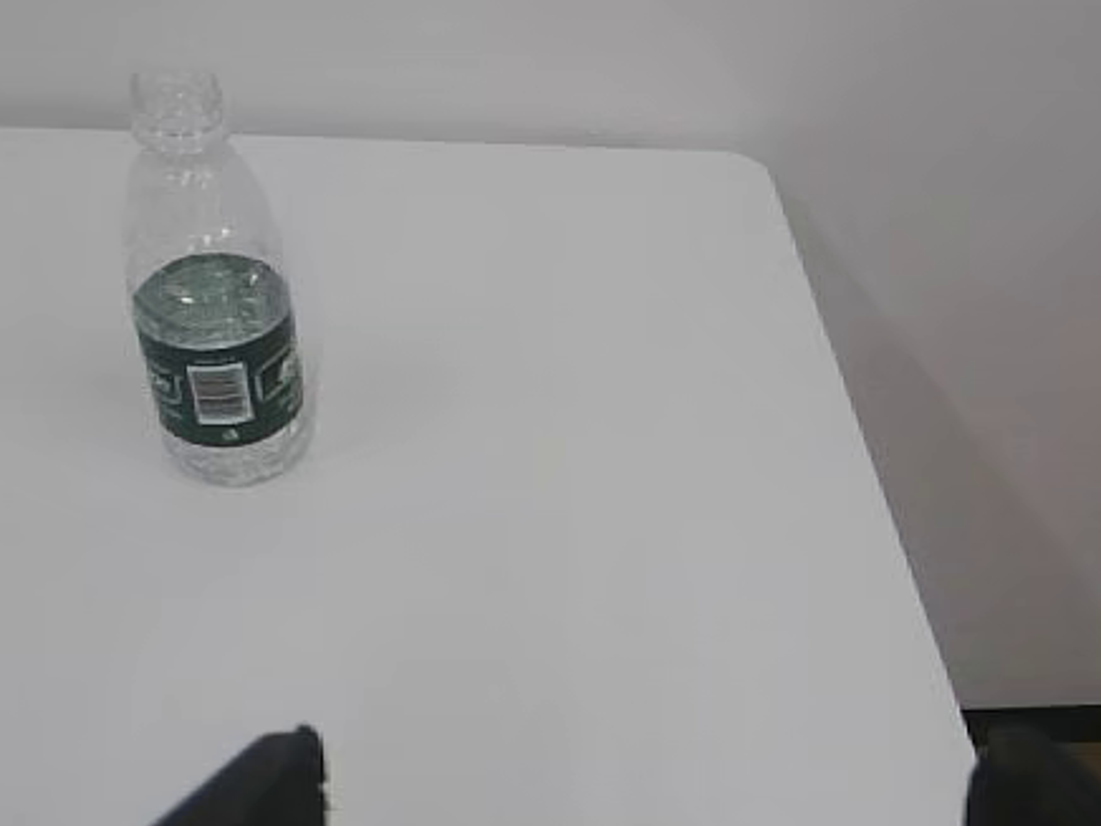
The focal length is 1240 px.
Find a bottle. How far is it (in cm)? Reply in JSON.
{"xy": [210, 306], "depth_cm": 46.3}
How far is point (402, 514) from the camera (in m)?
0.532
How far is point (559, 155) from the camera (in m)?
0.741
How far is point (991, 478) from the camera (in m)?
1.022
